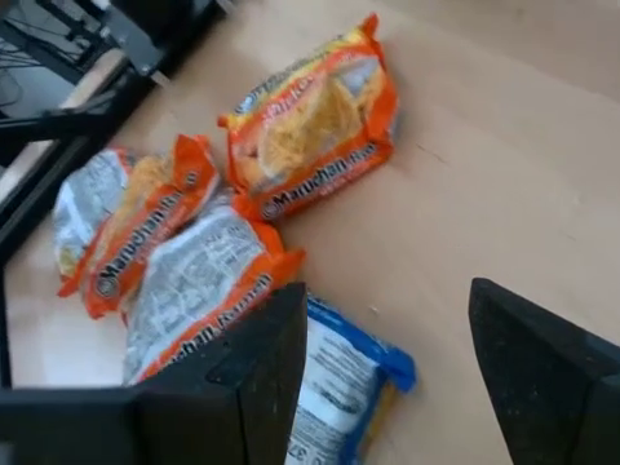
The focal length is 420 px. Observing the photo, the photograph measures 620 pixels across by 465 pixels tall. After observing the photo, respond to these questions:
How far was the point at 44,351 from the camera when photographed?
398mm

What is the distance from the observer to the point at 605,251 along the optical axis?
0.557 ft

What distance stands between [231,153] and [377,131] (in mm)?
99

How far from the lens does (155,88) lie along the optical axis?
47.6 cm

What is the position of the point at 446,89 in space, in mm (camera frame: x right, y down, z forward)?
(85, -88, 252)

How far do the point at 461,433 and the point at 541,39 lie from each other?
0.21 m

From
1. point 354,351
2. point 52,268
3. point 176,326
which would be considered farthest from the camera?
point 52,268

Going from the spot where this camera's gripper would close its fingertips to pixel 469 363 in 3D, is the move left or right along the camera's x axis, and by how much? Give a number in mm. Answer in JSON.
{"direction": "right", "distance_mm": 52}

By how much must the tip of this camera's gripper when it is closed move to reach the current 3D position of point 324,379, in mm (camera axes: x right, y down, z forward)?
(-13, 49, 86)

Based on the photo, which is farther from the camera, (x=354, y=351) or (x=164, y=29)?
(x=164, y=29)

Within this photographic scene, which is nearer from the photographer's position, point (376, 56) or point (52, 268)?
point (376, 56)

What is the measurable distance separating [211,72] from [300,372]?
15.42 inches

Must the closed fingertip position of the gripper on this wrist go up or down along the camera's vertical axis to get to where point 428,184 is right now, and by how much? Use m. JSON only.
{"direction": "up", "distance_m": 0.046}

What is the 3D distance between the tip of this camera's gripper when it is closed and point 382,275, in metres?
0.12

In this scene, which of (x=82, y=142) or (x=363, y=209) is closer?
(x=363, y=209)

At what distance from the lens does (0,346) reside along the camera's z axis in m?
0.44

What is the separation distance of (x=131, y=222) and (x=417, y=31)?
0.23 meters

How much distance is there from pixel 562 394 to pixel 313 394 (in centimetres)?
14.4

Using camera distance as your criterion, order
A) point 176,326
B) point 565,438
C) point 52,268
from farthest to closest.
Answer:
point 52,268, point 176,326, point 565,438

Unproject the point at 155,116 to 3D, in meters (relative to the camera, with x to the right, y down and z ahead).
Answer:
(-0.160, -0.121, 0.453)

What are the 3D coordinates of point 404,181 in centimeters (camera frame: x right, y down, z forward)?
(5.6, -3.0, 24.4)

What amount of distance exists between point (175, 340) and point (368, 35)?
8.69 inches

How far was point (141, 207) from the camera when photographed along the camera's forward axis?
27.9 centimetres

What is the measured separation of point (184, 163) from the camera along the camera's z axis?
282mm

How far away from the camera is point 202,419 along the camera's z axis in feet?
0.16

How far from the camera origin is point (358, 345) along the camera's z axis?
196mm

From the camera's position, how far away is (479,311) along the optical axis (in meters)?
0.10
